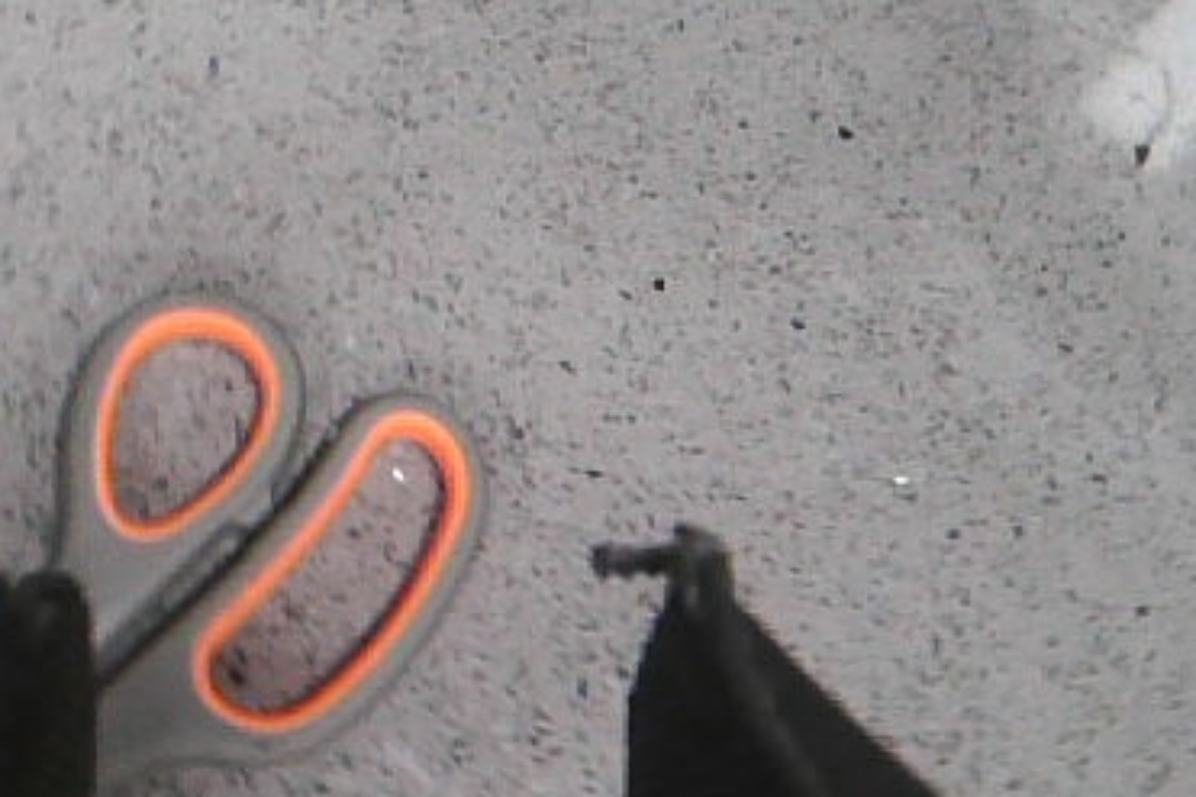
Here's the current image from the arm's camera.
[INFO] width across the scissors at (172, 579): 7 centimetres
